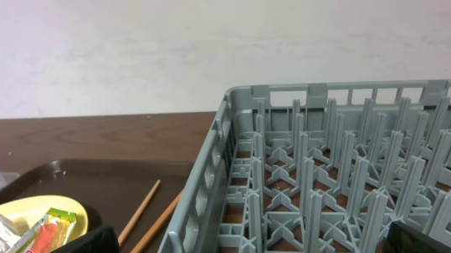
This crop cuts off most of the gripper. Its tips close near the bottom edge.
Compute the lateral displacement of the pale yellow plate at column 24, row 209 from the center of the fingertips. My estimate is 28.7 cm to the left.
how far do I still have to push forward to be even with the pale yellow plate About 20.9 cm.
